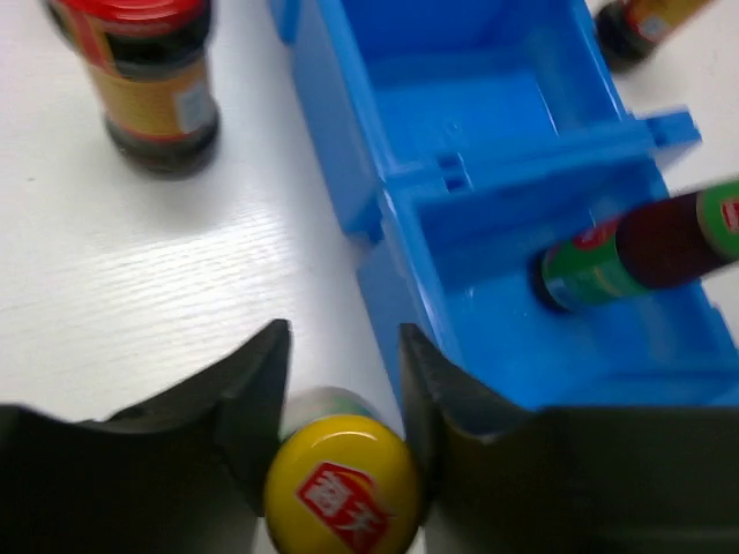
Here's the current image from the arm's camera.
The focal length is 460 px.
**Question:** Please give distance of the surface at x=233, y=147 from the surface at x=188, y=199. Report lengths in centimeters. Reply in plain English.
**Answer:** Roughly 4.7 centimeters in a straight line.

**Question:** Need the farther of the surface at x=221, y=279 and the surface at x=458, y=35 from the camera. Reply in plain English.
**Answer:** Probably the surface at x=458, y=35.

**Question:** Give an estimate of the distance between the surface at x=221, y=279 and the surface at x=607, y=397. Report lengths in centimeters. Reply in plain English.
**Answer:** Somewhere around 25.5 centimeters.

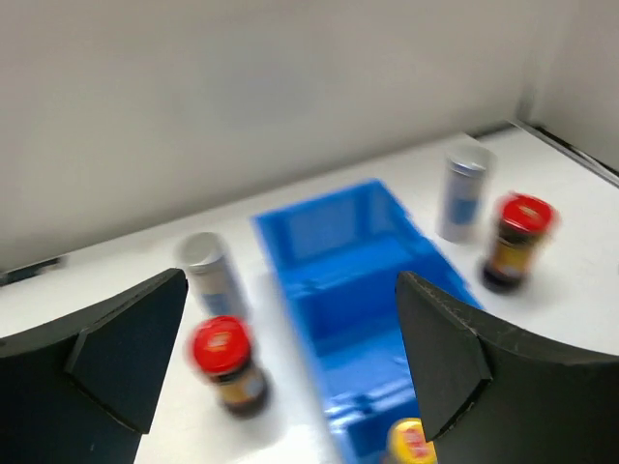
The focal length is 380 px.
**Question:** Please give distance of the surface at x=96, y=313 from the surface at x=618, y=346. Report lengths in centimeters. Reply in plain English.
**Answer:** Roughly 60.1 centimeters in a straight line.

**Question:** Need the farther of the surface at x=297, y=368 and the surface at x=539, y=128 from the camera. Reply in plain English.
**Answer:** Probably the surface at x=539, y=128.

**Question:** Give an estimate of the distance between the surface at x=297, y=368 and the surface at x=325, y=220. Report lengths in centimeters. Reply in plain English.
**Answer:** Somewhere around 22.4 centimeters.

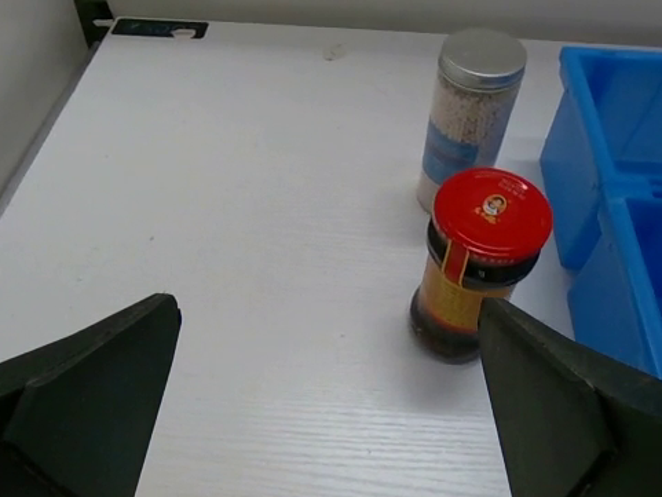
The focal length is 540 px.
**Question:** Please give distance of the surface at x=69, y=35 from the surface at x=487, y=220. Report lengths in centimeters. Reply in plain English.
**Answer:** Roughly 57.4 centimeters in a straight line.

**Question:** Need the farther of the surface at x=69, y=35 and the surface at x=271, y=176 from the camera. Reply in plain English.
**Answer:** Probably the surface at x=69, y=35.

**Question:** Give an estimate of the distance between the surface at x=271, y=176 and the surface at x=534, y=347. Report lengths in centimeters. Reply in plain English.
**Answer:** Somewhere around 41.3 centimeters.

